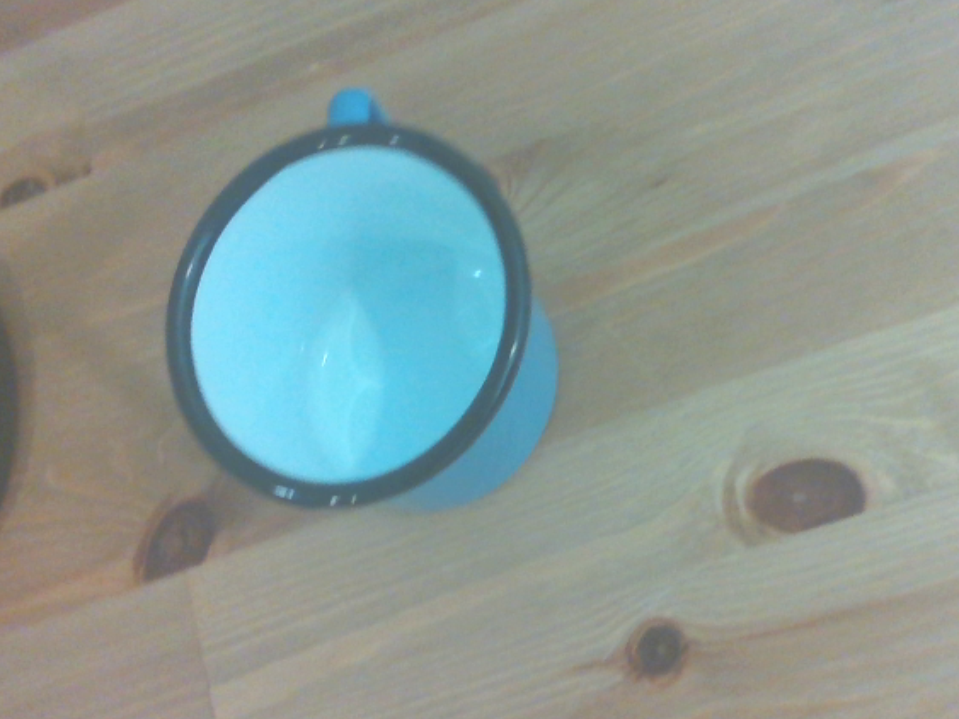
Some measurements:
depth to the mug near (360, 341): 32 cm.
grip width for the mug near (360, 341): 11 cm.
